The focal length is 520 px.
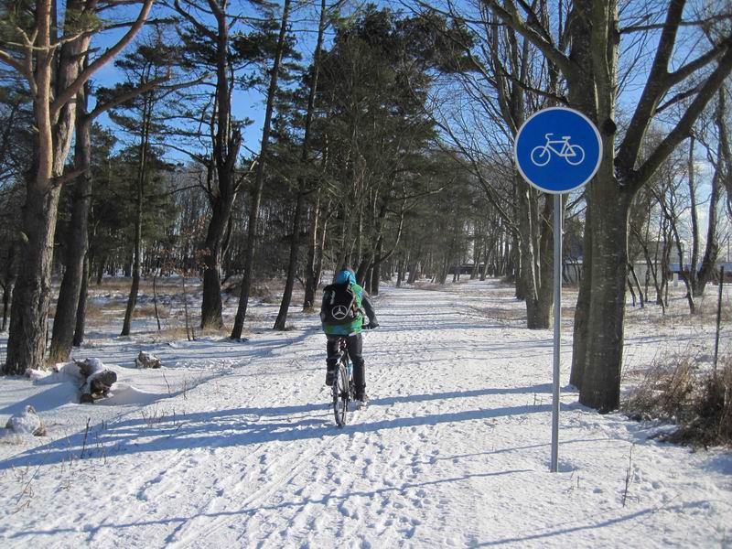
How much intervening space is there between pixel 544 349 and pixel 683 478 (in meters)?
7.75

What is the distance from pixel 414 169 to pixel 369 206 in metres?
3.44

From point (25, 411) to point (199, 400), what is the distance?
78.5 inches

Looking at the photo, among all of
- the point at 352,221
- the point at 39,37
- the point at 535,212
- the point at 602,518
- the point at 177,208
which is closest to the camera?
the point at 602,518

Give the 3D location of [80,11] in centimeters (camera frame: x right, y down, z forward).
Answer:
(-491, -452, 888)

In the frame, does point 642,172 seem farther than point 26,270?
No

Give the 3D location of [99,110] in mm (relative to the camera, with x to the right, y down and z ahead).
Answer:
(-5237, -3225, 10141)

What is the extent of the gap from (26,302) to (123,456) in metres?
6.04

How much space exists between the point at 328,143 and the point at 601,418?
1819 centimetres

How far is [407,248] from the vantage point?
43.9 m

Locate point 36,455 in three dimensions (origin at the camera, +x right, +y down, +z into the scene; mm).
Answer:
(-3064, 1679, 4797)

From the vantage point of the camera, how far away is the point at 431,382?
312 inches

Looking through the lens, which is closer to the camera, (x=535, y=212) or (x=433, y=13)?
(x=433, y=13)

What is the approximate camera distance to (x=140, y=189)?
792 inches

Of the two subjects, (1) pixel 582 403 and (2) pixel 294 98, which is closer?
(1) pixel 582 403

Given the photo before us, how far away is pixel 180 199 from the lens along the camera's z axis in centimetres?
7025

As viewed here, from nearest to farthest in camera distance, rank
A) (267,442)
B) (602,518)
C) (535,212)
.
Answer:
(602,518) → (267,442) → (535,212)

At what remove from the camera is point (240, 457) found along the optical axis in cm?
469

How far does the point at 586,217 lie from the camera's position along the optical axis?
6.90 metres

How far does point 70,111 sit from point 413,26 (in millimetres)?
8904

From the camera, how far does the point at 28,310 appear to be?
30.2 feet

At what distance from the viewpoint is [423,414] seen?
604 cm

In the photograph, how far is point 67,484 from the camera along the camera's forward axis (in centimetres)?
402
